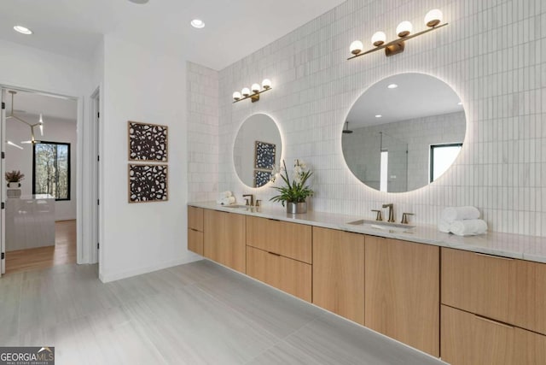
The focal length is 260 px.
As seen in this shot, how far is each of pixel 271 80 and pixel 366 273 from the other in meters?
2.60

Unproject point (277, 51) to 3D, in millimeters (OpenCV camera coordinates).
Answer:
(60, -1665, 3340)

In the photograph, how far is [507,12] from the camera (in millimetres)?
1778

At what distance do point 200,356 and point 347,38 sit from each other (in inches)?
121

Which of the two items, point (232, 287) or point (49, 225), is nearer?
point (232, 287)

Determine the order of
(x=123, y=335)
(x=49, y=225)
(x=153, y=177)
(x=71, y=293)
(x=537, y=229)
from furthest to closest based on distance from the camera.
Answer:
(x=49, y=225), (x=153, y=177), (x=71, y=293), (x=123, y=335), (x=537, y=229)

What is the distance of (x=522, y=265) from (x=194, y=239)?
3.49 metres

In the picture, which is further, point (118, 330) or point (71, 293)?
point (71, 293)

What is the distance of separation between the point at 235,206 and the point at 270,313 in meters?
1.55

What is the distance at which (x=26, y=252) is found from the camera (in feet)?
14.6

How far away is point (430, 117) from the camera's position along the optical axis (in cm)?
212

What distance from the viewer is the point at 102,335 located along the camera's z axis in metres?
2.13

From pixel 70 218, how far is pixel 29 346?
284 inches

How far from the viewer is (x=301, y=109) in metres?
3.05

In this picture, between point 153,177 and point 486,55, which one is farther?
point 153,177

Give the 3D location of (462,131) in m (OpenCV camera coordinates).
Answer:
(1.42, -0.38, 1.95)

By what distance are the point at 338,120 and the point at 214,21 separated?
5.91 feet

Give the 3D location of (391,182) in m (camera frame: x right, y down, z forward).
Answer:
(1.05, 0.00, 2.33)

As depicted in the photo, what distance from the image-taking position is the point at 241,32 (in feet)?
10.5

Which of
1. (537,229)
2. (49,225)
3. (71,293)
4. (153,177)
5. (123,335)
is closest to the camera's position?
(537,229)

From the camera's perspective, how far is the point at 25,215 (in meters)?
4.63

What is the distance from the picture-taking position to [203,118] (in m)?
4.18

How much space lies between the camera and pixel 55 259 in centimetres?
414
